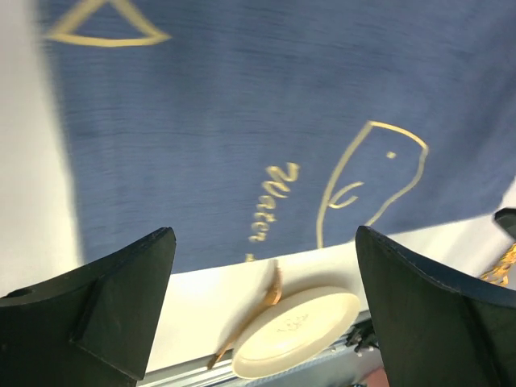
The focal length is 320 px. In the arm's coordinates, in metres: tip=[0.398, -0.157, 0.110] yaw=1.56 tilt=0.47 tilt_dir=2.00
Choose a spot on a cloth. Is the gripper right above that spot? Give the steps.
Cloth: at (264, 128)
Where the gripper would land: (209, 147)
Error right in the image ≈ 0.040 m
Error up in the image ≈ 0.005 m
Image right, in the arm's axes = (cos(yaw), sin(yaw)) = (cos(1.56), sin(1.56)) = (0.011, 1.000)
Image up, in the arm's axes = (-sin(yaw), cos(yaw)) = (-1.000, 0.011)
Move = error right × image right + error up × image up = 0.040 × (0.011, 1.000) + 0.005 × (-1.000, 0.011) = (-0.005, 0.040) m
Target = tip + move = (0.398, -0.157) + (-0.005, 0.040) = (0.393, -0.117) m
Distance to move = √((-0.005)² + 0.040²) = 0.040 m
Lined up (within 0.02 m)? 0.040 ≥ 0.02, so no
